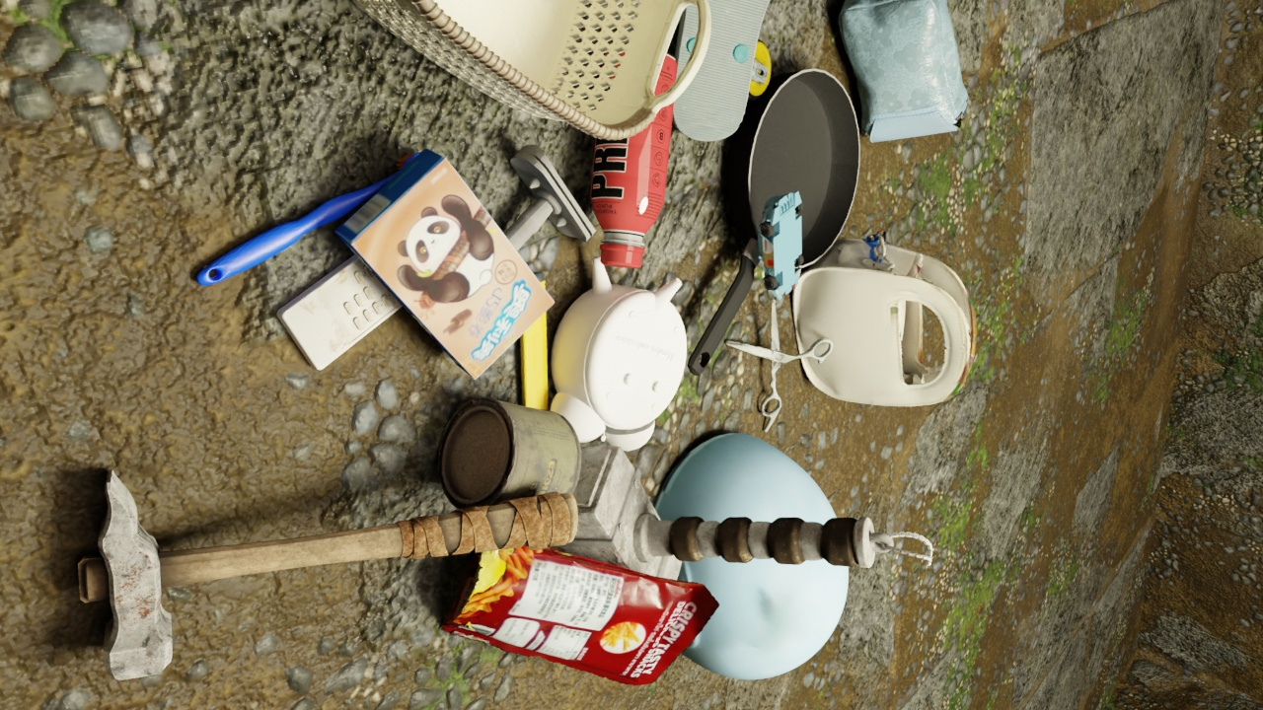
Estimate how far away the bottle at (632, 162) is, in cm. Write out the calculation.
Opposite edges: (662, 63), (639, 267)
True size ≈ 17.2 cm
Size in pixels = √((662 − 639)² + (267 − 63)²) = 205 px
Focal length ≈ 910 px
Distance = focal length × true size ÷ size in pixels = 910 × 17.2 ÷ 205 = 76.4 cm
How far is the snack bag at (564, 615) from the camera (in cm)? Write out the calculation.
Opposite edges: (466, 589), (692, 642)
True size ≈ 19.5 cm
Size in pixels = √((692 − 466)² + (642 − 589)²) = 232 px
Distance = focal length × true size ÷ size in pixels = 910 × 19.5 ÷ 232 = 76.5 cm
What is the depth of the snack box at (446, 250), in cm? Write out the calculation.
Opposite edges: (383, 188), (520, 336)
True size ≈ 14.5 cm
Size in pixels = √((520 − 383)² + (336 − 188)²) = 202 px
Distance = focal length × true size ÷ size in pixels = 910 × 14.5 ÷ 202 = 65.3 cm
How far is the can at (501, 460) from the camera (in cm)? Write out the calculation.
Opposite edges: (439, 453), (581, 453)
True size ≈ 11.3 cm
Size in pixels = 581 − 439 = 142 px
Distance = focal length × true size ÷ size in pixels = 910 × 11.3 ÷ 142 = 72.4 cm
